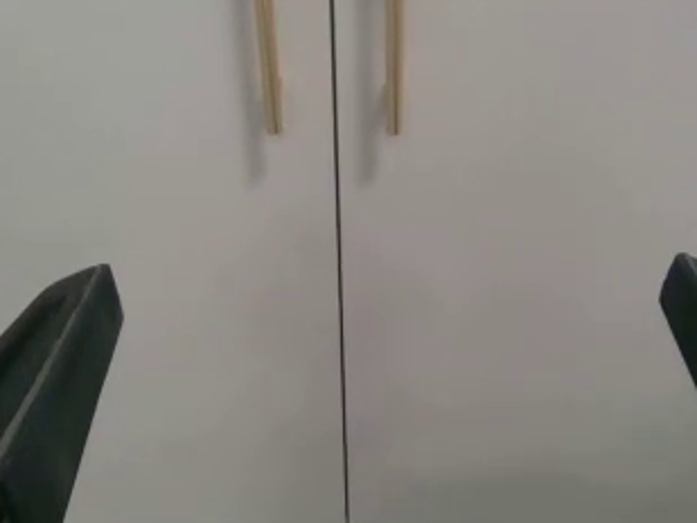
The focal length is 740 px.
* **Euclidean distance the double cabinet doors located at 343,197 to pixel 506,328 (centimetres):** 17.5
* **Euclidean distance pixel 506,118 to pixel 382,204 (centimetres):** 10.5
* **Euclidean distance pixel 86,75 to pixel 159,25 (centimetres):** 6.2
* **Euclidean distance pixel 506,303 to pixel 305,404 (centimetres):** 19.7
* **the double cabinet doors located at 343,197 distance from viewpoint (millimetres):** 540
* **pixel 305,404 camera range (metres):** 0.642
